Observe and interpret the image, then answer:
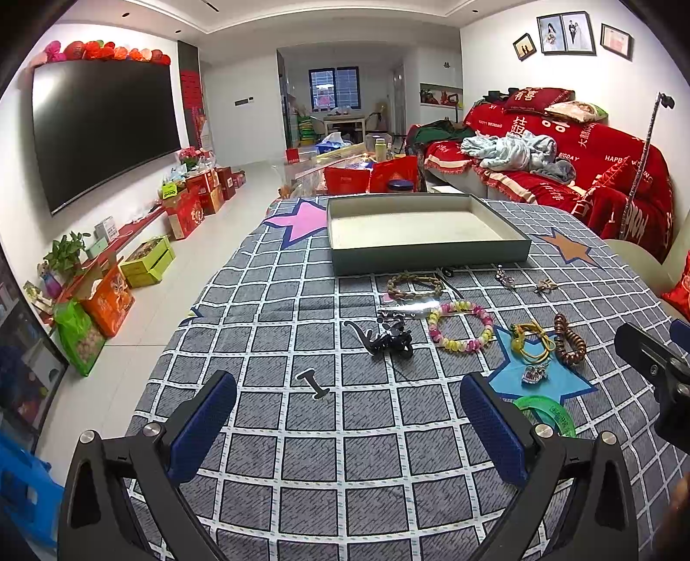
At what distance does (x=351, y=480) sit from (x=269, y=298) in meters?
0.22

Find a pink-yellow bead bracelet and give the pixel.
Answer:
(461,325)

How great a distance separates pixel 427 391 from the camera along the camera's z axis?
7.51 inches

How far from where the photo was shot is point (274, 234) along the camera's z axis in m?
0.45

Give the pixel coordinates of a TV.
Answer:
(101, 128)

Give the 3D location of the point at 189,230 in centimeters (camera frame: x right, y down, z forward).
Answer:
(-133.0, -44.7, 200.3)

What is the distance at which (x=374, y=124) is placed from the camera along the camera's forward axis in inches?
212.31

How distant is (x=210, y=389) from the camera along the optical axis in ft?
0.28

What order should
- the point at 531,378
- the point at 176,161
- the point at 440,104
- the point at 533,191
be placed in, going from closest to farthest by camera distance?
the point at 531,378
the point at 533,191
the point at 176,161
the point at 440,104

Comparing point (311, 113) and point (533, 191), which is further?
point (311, 113)

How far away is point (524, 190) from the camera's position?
1126mm

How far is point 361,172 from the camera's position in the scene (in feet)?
2.70

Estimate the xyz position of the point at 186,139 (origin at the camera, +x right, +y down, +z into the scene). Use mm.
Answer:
(-1970, -1800, 2590)

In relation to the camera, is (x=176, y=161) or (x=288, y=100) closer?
(x=176, y=161)

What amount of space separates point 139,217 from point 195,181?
68.9 centimetres

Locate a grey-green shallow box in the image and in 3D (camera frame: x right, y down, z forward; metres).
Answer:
[430,255], at (0.105, -0.032, 0.320)

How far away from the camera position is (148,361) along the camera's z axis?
36.07 inches

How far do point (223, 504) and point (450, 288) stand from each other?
307mm

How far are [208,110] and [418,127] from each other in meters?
3.64

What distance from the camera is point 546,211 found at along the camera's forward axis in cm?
51.5
